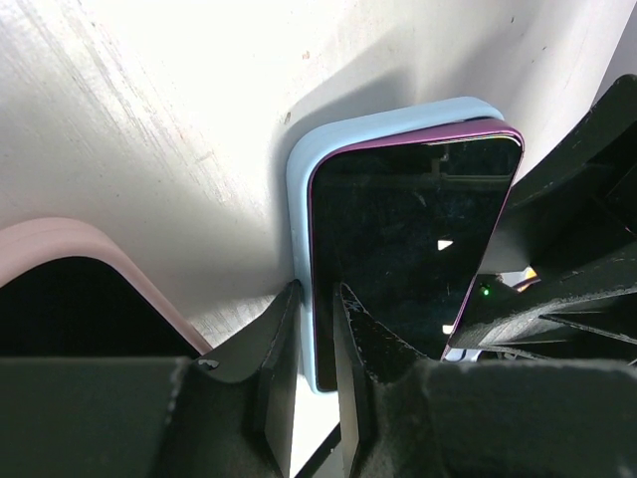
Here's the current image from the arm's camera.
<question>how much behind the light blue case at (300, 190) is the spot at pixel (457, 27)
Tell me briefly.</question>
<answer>Around 3.7 cm, I think.</answer>
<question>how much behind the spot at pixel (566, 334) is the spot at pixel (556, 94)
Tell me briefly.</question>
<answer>Around 14.2 cm, I think.</answer>
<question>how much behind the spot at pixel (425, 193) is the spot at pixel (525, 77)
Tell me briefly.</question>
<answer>Around 11.5 cm, I think.</answer>
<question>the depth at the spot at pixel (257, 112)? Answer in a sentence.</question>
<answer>It's about 9.8 cm away.</answer>
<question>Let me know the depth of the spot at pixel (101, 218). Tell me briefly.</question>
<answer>Somewhere near 8.0 cm.</answer>
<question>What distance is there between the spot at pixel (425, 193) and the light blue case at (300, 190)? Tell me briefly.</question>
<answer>Estimated: 4.0 cm.</answer>
